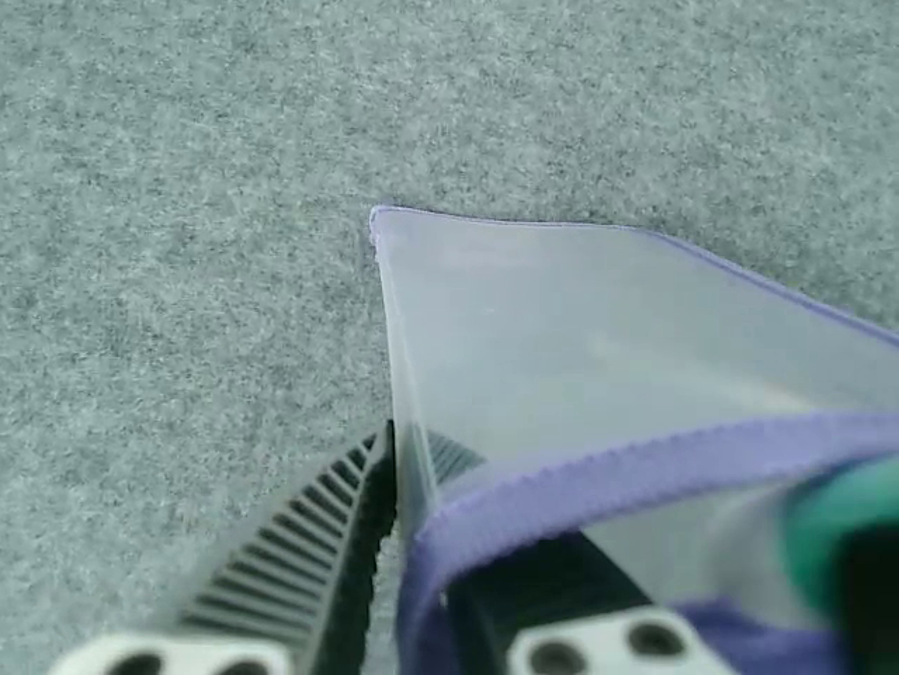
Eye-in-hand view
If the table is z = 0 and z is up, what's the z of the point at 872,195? Its height is 0.000 meters.
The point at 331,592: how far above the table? It's 0.177 meters up.
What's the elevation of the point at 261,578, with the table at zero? It's 0.174 meters up.
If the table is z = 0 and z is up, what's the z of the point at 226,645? Its height is 0.187 meters.
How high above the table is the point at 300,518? It's 0.162 meters up.
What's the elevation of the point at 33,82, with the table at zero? Its height is 0.000 meters.
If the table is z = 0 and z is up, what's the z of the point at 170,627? It's 0.182 meters up.
